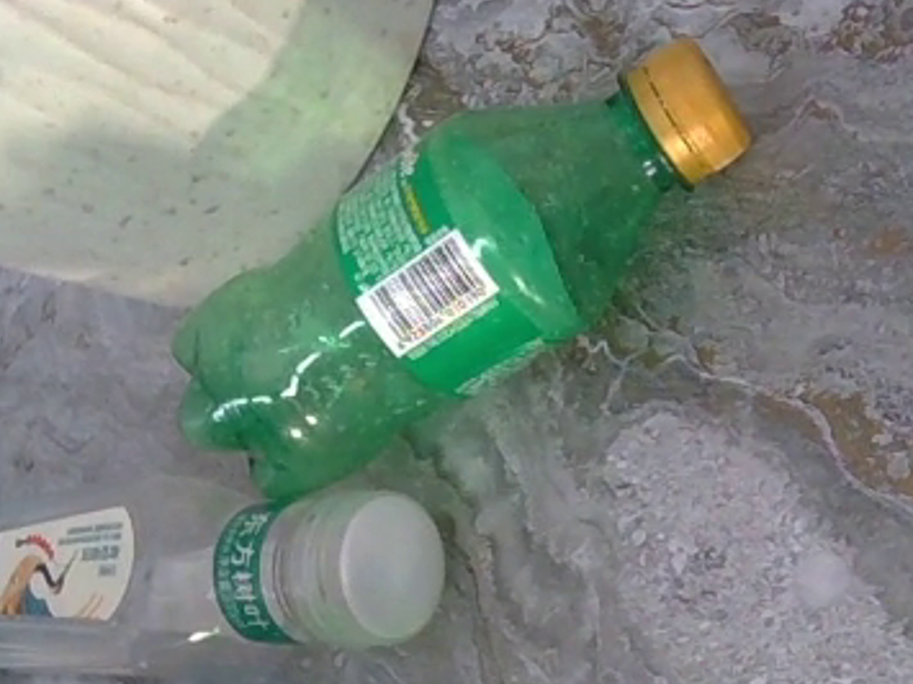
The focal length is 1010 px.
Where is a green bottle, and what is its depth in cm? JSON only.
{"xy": [484, 248], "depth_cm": 22.5}
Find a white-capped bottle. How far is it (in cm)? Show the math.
Pixel: (101, 579)
Edge pixels: (194, 478), (211, 636)
Size in pixels = sqrt((211 - 194)^2 + (636 - 478)^2) = 159 px
True size: about 4.4 cm
Depth = focal length * true size / size in pixels = 1010 * 4.4 / 159 = 27.9 cm
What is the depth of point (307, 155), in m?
0.32
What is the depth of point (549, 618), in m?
0.26
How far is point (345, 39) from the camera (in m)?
0.31
